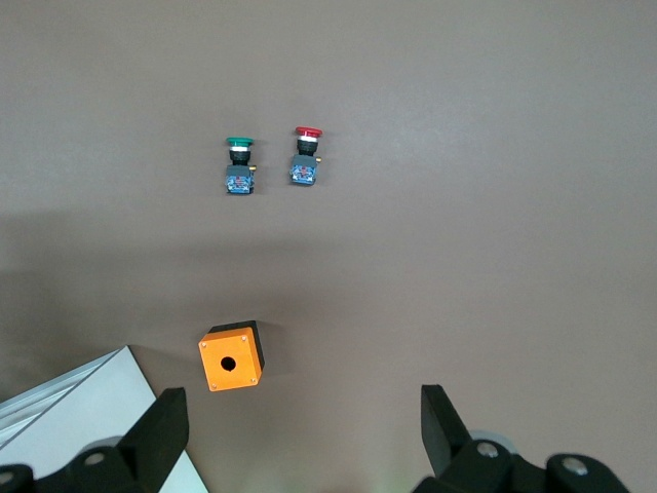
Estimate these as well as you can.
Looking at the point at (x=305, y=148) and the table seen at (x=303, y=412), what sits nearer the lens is the point at (x=305, y=148).
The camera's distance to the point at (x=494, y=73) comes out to 555 mm.
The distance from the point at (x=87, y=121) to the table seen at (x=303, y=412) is 557 mm.
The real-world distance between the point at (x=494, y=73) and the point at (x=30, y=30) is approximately 656 mm.
